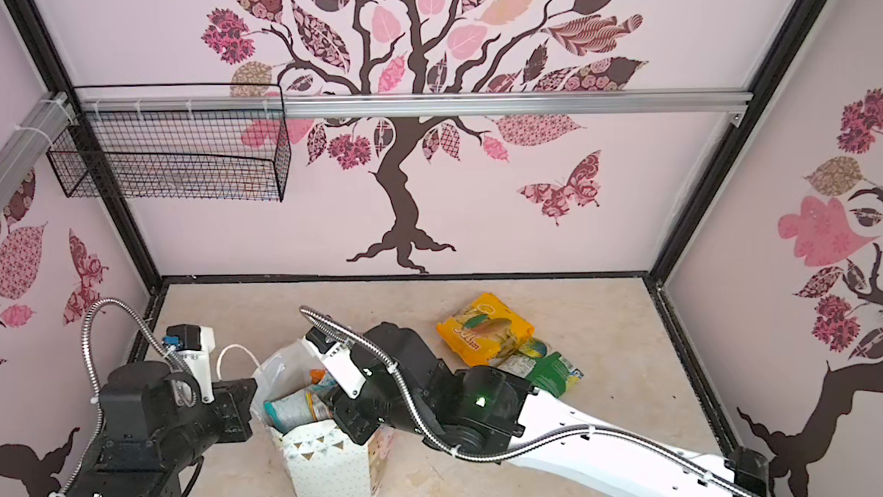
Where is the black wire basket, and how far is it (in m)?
(231, 141), 0.964 m
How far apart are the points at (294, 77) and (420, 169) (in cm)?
30.0
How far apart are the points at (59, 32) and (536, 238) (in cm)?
97.3
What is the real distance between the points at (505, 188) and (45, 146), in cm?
83.0
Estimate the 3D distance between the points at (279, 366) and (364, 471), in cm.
20.0
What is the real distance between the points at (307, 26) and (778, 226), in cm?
86.0
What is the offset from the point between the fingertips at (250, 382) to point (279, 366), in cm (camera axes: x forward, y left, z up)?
8.9, -2.1, 1.5
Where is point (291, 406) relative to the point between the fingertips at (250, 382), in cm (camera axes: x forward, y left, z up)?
7.9, -4.1, -4.3
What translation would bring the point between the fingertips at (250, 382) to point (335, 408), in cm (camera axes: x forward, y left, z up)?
-11.9, -12.4, -1.6
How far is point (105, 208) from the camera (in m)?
1.061
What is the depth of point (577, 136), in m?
1.030
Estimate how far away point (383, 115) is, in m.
0.989
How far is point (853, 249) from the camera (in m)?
0.767
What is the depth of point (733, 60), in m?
0.917
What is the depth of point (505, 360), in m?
1.060
